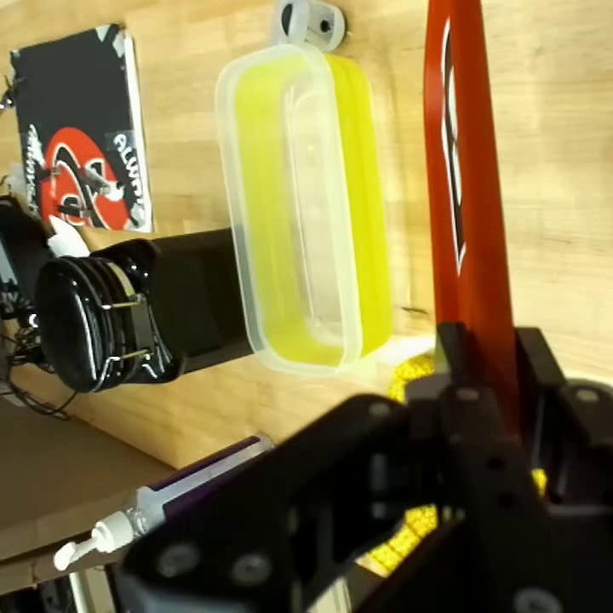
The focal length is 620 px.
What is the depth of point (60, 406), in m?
0.90
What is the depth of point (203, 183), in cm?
61.9
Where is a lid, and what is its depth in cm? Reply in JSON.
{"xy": [281, 146], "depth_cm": 51.4}
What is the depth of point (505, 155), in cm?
40.6
